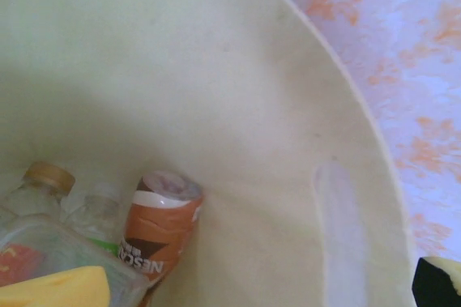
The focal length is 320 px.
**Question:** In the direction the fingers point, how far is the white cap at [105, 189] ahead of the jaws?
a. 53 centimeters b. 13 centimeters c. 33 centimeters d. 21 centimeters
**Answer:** d.

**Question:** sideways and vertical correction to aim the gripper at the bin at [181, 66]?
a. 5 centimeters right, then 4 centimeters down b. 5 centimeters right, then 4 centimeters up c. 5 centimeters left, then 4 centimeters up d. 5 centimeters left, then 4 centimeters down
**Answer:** c.

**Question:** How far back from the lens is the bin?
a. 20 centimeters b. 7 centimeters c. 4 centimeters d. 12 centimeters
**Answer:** a.

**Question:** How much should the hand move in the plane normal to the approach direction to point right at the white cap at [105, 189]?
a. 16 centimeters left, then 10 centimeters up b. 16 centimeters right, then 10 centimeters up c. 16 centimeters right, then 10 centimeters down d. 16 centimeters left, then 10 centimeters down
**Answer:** d.

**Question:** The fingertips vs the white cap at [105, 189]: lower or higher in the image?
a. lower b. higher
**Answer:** a.

